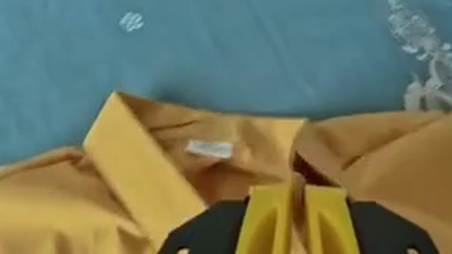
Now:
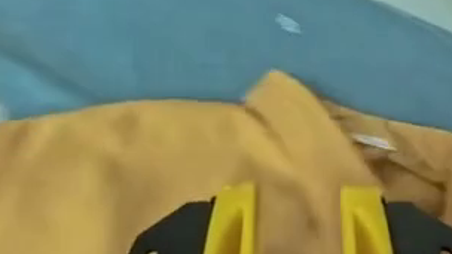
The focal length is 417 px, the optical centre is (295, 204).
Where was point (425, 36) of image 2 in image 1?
out of view
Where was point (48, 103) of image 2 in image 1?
out of view
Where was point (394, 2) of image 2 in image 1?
out of view
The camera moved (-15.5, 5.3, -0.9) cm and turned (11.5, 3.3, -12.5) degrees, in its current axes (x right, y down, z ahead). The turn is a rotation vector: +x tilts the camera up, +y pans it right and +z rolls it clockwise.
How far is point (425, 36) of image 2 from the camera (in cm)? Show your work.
Match in image 1: out of view, so can't triangulate
Depth: about 65.8 cm
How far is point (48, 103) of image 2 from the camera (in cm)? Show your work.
Match in image 1: out of view, so can't triangulate
Depth: about 26.1 cm
